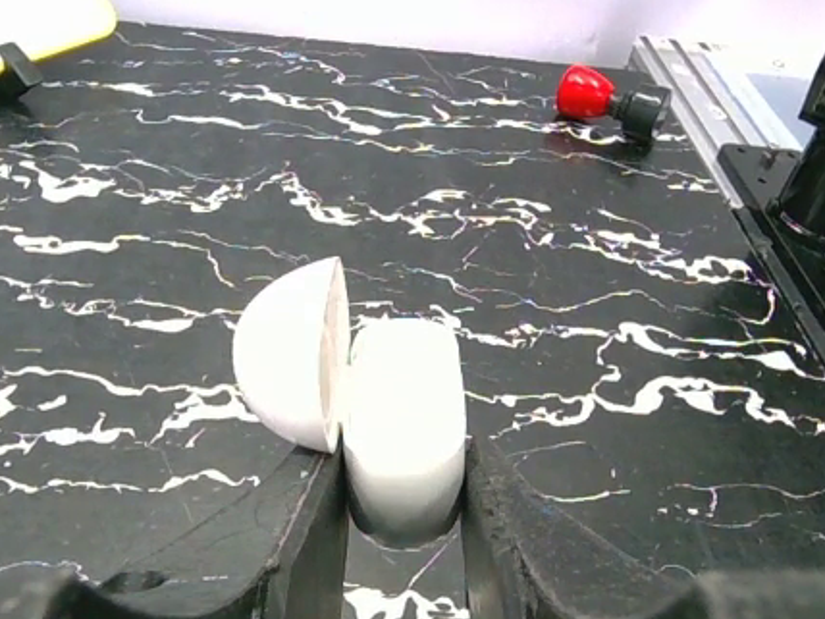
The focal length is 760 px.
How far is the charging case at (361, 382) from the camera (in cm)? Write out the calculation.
Real span ~ 4.7 cm
Endpoints: (271, 284), (459, 488)
Apparent span = sqrt((459 - 271)**2 + (488 - 284)**2) = 277 px
Depth = focal length * real span / apparent span = 760 * 4.7 / 277 = 12.9 cm
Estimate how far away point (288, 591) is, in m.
0.079
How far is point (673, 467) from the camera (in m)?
0.338
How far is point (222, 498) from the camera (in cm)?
29.8
